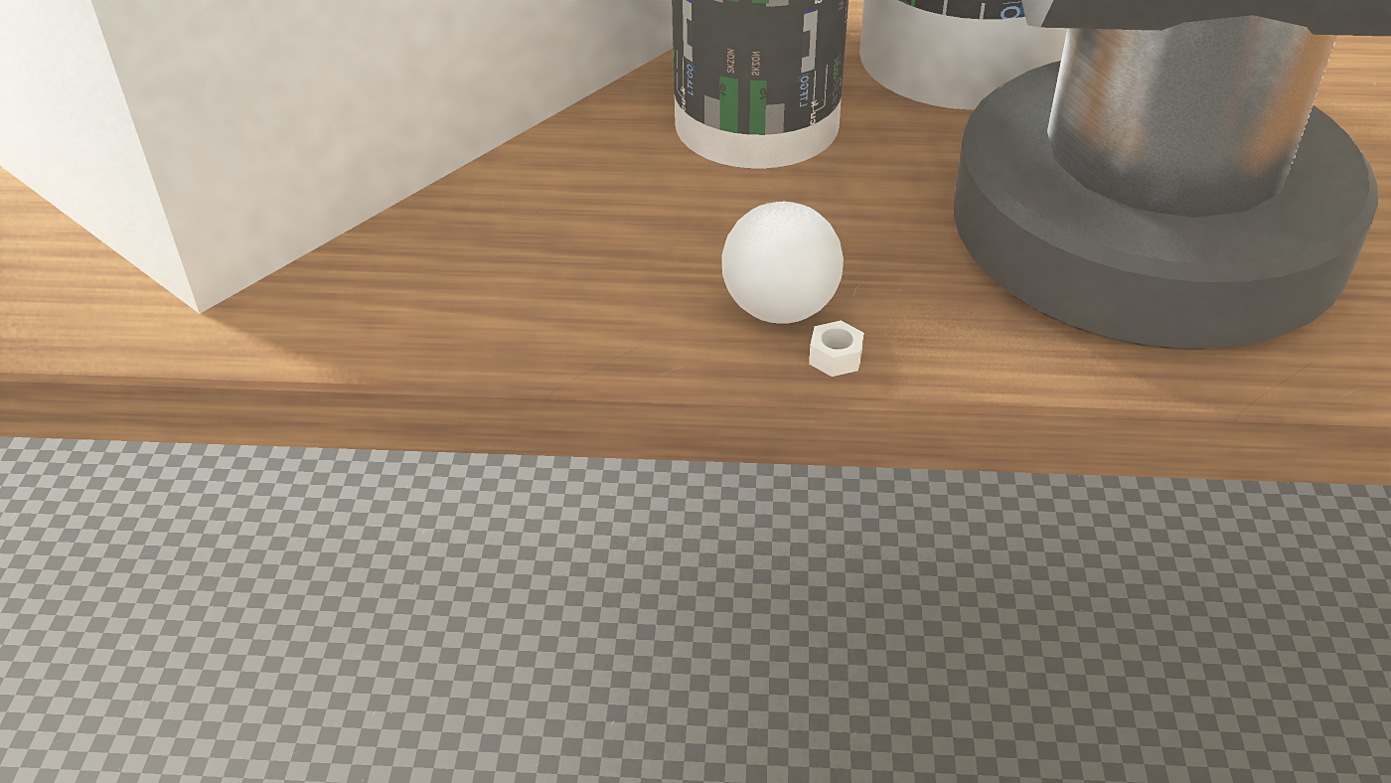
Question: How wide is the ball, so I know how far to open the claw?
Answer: ~1.5 inches

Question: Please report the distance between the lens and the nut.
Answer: ~17.0 inches

